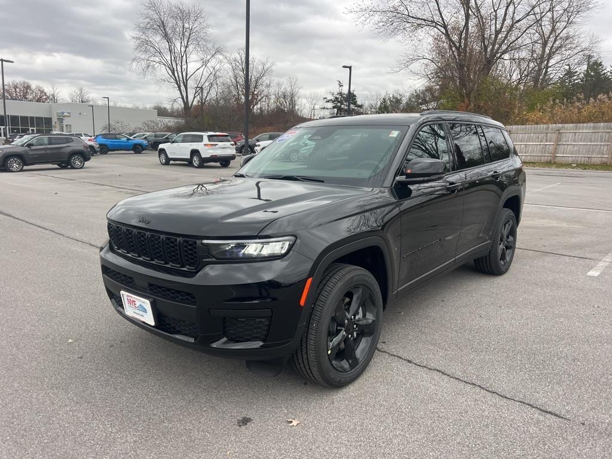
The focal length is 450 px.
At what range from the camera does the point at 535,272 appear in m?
5.38

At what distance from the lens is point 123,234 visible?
2.92 m

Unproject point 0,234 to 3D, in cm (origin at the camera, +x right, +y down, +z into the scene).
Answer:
(-493, 8, 727)

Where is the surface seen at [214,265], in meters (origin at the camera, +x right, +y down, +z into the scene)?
(-0.50, 0.20, 2.44)

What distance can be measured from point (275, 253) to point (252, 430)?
98 centimetres

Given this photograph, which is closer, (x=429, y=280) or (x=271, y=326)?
(x=271, y=326)

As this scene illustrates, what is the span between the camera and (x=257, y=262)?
2410 millimetres

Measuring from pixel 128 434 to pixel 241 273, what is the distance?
1062mm

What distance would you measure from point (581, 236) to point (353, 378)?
20.1ft

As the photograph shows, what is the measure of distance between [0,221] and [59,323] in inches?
229

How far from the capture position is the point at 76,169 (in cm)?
2111

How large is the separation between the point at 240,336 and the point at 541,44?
42.4 m

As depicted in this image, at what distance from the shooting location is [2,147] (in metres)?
19.4

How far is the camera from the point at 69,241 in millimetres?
6762

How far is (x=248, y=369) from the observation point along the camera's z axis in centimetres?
282

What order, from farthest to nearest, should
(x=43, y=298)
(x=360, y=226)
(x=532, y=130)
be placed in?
1. (x=532, y=130)
2. (x=43, y=298)
3. (x=360, y=226)

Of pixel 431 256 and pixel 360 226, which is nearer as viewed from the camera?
pixel 360 226

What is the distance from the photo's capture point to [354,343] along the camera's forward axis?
9.82ft

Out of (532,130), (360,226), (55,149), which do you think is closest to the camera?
(360,226)

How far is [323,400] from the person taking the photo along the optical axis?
9.02 feet

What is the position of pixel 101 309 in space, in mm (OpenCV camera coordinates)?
(-1882, 741, 4148)

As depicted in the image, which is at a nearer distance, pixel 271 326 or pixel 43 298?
pixel 271 326

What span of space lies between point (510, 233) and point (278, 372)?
12.9ft
